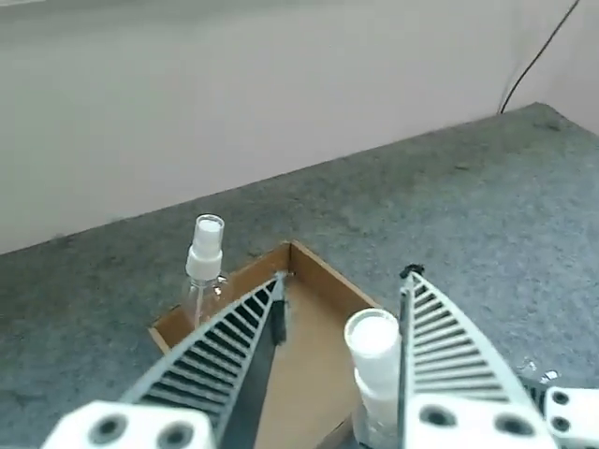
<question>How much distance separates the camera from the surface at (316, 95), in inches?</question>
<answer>20.6in</answer>
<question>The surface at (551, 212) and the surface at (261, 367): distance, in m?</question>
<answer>0.513m</answer>
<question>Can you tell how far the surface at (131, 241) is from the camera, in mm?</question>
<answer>471mm</answer>
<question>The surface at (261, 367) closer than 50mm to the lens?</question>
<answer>No</answer>
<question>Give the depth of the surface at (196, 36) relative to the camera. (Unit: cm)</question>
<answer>42.5cm</answer>
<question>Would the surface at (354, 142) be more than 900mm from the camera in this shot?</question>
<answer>No</answer>
